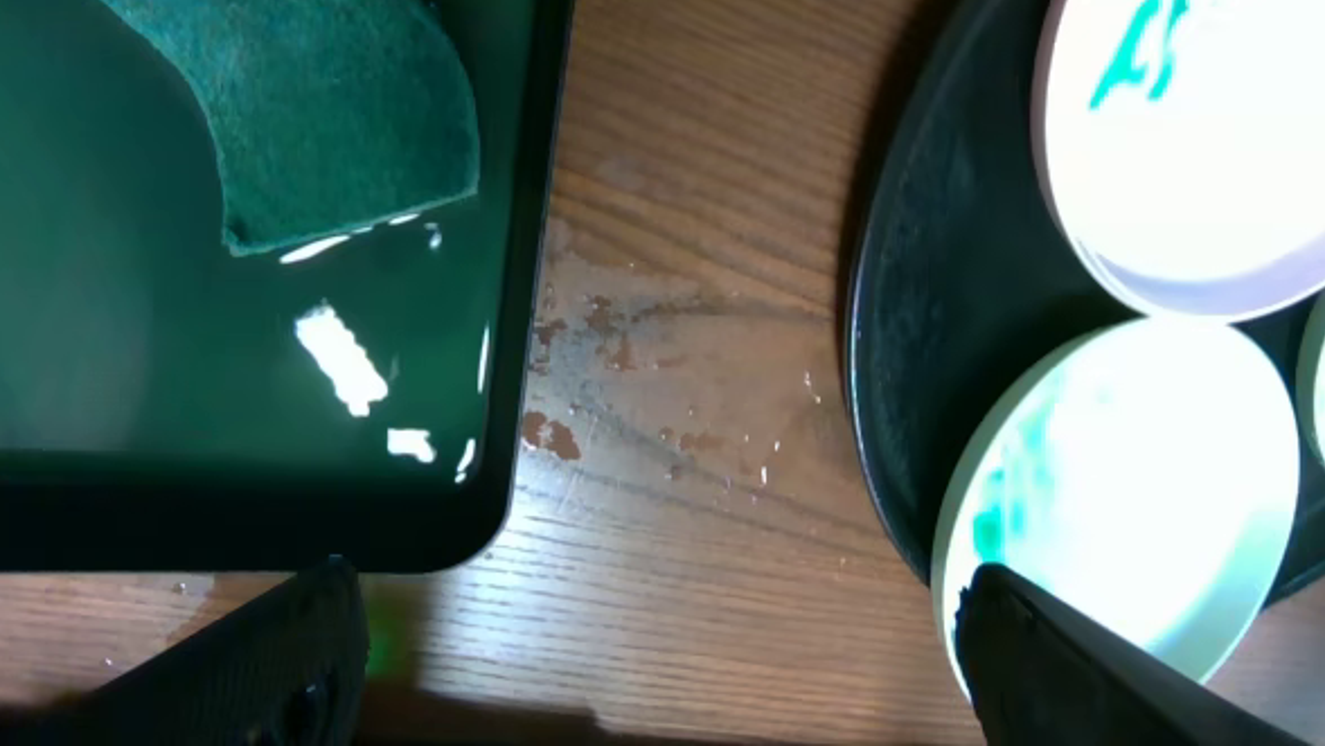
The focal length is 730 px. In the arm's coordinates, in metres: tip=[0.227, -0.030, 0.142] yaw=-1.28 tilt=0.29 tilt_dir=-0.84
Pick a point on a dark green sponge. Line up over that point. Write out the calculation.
Dark green sponge: at (305, 43)
Spot straight below the gripper: (545, 317)
Offset right in the image ≈ -0.054 m
Offset up in the image ≈ 0.073 m
Image right, in the arm's axes = (cos(yaw), sin(yaw)) = (cos(-1.28), sin(-1.28)) = (0.287, -0.958)
Image up, in the arm's axes = (-sin(yaw), cos(yaw)) = (0.958, 0.287)
Move = offset right × image right + offset up × image up = -0.054 × (0.287, -0.958) + 0.073 × (0.958, 0.287) = (0.054, 0.073) m
Target = tip + move = (0.227, -0.030) + (0.054, 0.073) = (0.281, 0.043) m
Distance to move = √(0.054² + 0.073²) = 0.091 m
Lined up before the move (within 0.02 m)? 0.091 ≥ 0.02, so no
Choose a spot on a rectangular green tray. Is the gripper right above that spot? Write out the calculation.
Rectangular green tray: at (154, 449)
Spot straight below the gripper: (545, 317)
Offset right in the image ≈ -0.118 m
Offset up in the image ≈ -0.041 m
Image right, in the arm's axes = (cos(yaw), sin(yaw)) = (cos(-1.28), sin(-1.28)) = (0.287, -0.958)
Image up, in the arm's axes = (-sin(yaw), cos(yaw)) = (0.958, 0.287)
Move = offset right × image right + offset up × image up = -0.118 × (0.287, -0.958) + (-0.041) × (0.958, 0.287) = (-0.073, 0.101) m
Target = tip + move = (0.227, -0.030) + (-0.073, 0.101) = (0.154, 0.071) m
Distance to move = √((-0.073)² + 0.101²) = 0.125 m
Lined up (within 0.02 m)? 0.125 ≥ 0.02, so no
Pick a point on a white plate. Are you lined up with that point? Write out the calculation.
White plate: at (1125, 483)
Spot straight below the gripper: (545, 317)
Offset right in the image ≈ 0.240 m
Offset up in the image ≈ -0.094 m
Image right, in the arm's axes = (cos(yaw), sin(yaw)) = (cos(-1.28), sin(-1.28)) = (0.287, -0.958)
Image up, in the arm's axes = (-sin(yaw), cos(yaw)) = (0.958, 0.287)
Move = offset right × image right + offset up × image up = 0.240 × (0.287, -0.958) + (-0.094) × (0.958, 0.287) = (-0.021, -0.257) m
Target = tip + move = (0.227, -0.030) + (-0.021, -0.257) = (0.206, -0.287) m
Distance to move = √((-0.021)² + (-0.257)²) = 0.258 m
Lined up (within 0.02 m)? 0.258 ≥ 0.02, so no
